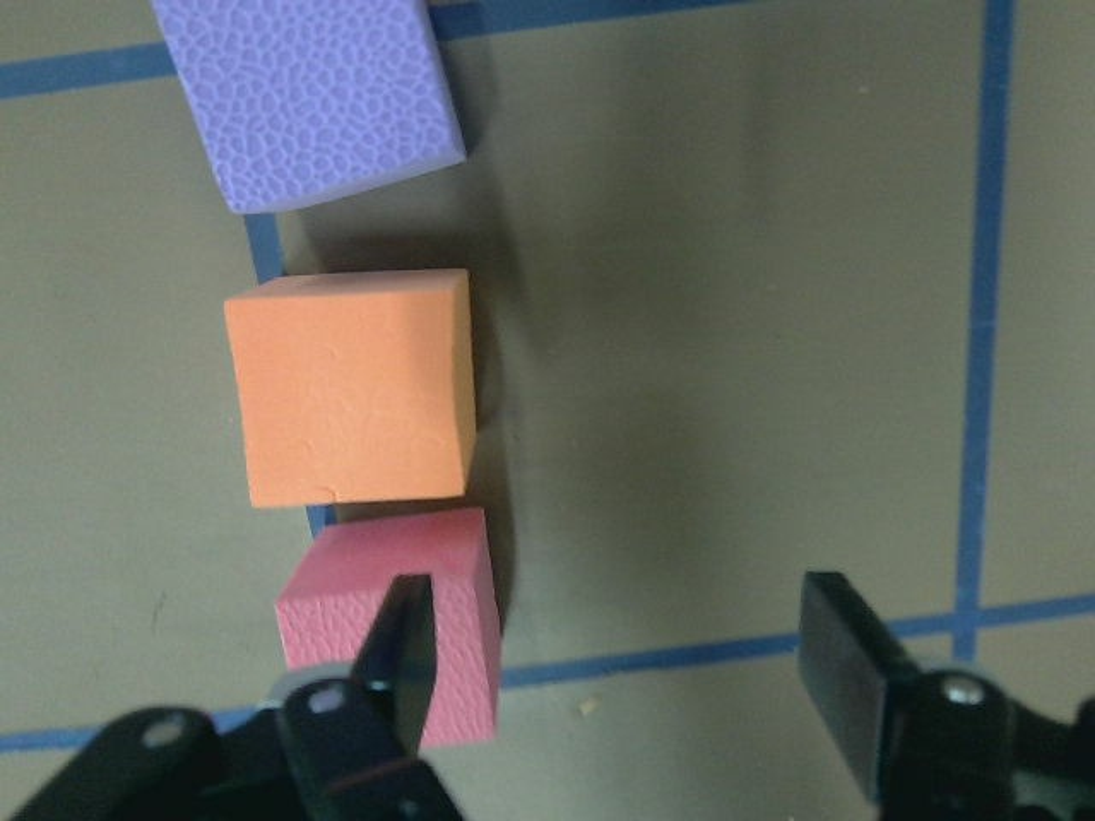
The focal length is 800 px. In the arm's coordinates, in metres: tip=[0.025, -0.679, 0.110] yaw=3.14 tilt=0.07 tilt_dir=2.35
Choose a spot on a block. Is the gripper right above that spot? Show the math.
Block: at (320, 101)
Spot straight below the gripper: (584, 424)
Error right in the picture ≈ -0.066 m
Error up in the picture ≈ 0.102 m
Picture right, in the arm's axes = (cos(yaw), sin(yaw)) = (cos(3.14), sin(3.14)) = (-1.000, 0.002)
Picture up, in the arm's axes = (-sin(yaw), cos(yaw)) = (-0.002, -1.000)
Move = error right · picture right + error up · picture up = -0.066 · (-1.000, 0.002) + 0.102 · (-0.002, -1.000) = (0.066, -0.102) m
Target = tip + move = (0.025, -0.679) + (0.066, -0.102) = (0.091, -0.781) m
Distance to move = √(0.066² + (-0.102)²) = 0.121 m
Lined up (within 0.02 m)? 0.121 ≥ 0.02, so no
